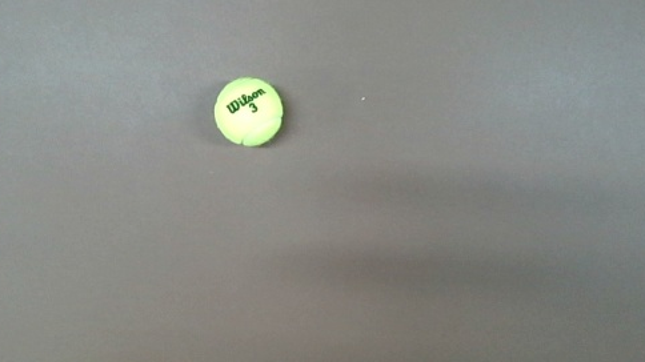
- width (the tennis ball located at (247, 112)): 6.6 centimetres.
